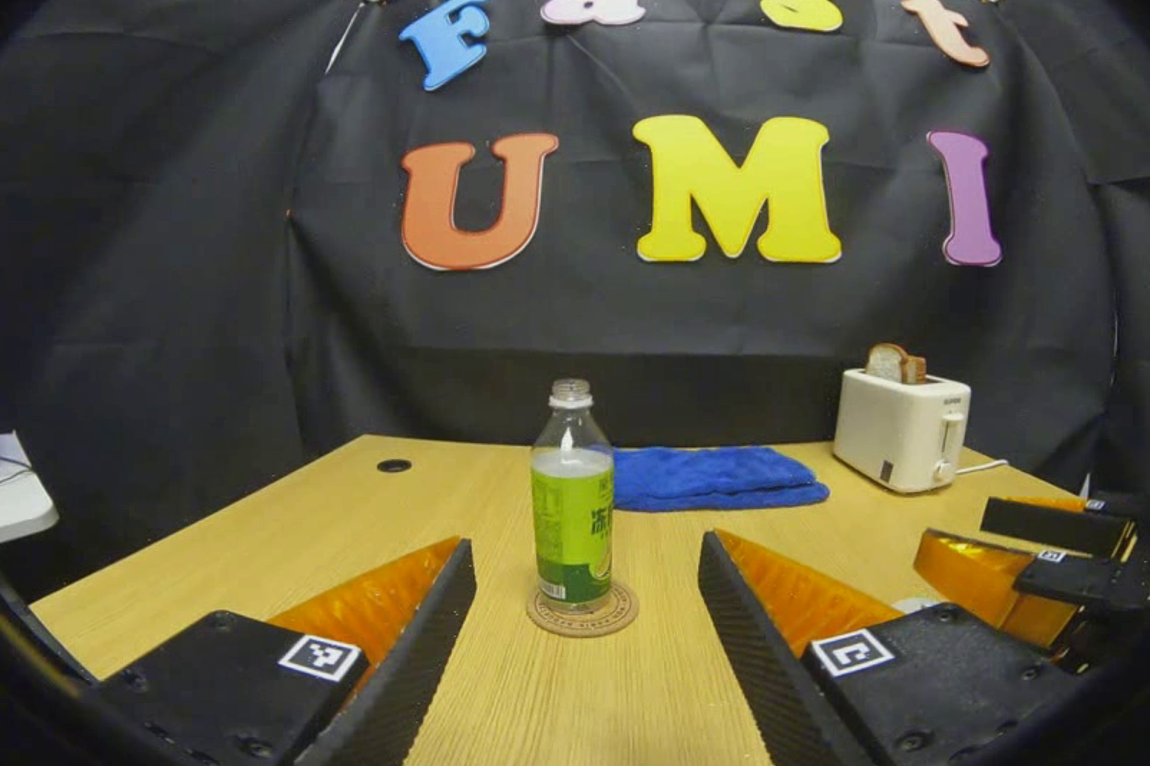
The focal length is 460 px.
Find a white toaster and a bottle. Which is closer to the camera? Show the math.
White toaster: at (898, 442), depth: about 46.6 cm
Bottle: at (572, 452), depth: about 28.4 cm
Depths: 28.4 < 46.6
Closer to the camera: bottle
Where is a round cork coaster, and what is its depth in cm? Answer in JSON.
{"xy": [578, 624], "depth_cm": 28.3}
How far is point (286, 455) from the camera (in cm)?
76.5
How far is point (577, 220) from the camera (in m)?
0.72
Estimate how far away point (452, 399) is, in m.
0.77
